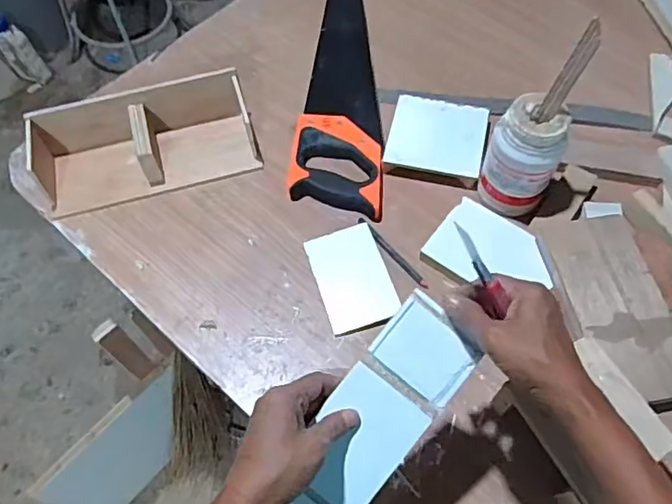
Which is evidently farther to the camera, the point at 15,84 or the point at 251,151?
the point at 15,84

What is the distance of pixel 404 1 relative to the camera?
2.931 feet

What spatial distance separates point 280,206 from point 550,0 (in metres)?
0.559

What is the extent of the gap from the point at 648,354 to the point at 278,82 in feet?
1.896

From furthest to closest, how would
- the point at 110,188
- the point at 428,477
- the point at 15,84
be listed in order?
the point at 15,84
the point at 110,188
the point at 428,477

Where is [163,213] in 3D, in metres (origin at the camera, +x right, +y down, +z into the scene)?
(-0.212, -0.047, 0.701)

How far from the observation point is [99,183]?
0.718m

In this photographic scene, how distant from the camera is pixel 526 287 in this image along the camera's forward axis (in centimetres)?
39.4

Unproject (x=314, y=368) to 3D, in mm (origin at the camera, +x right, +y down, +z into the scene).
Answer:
(-22, 124, 589)

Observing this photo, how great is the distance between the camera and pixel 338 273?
64.2 cm

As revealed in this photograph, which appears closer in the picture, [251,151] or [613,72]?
[251,151]

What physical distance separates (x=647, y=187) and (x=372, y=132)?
345mm

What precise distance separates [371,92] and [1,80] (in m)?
1.608

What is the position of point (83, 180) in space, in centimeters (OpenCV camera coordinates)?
(-31.8, -8.9, 71.9)

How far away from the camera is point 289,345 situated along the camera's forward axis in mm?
602

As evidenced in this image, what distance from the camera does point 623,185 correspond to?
681 mm

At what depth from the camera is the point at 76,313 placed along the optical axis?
1463mm

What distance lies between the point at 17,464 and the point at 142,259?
93.8 centimetres

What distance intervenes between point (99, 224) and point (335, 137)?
0.309 meters

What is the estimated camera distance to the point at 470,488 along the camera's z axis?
1.711 ft

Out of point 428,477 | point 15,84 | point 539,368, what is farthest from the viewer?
point 15,84

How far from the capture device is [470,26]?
0.853 m

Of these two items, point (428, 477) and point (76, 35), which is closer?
point (428, 477)
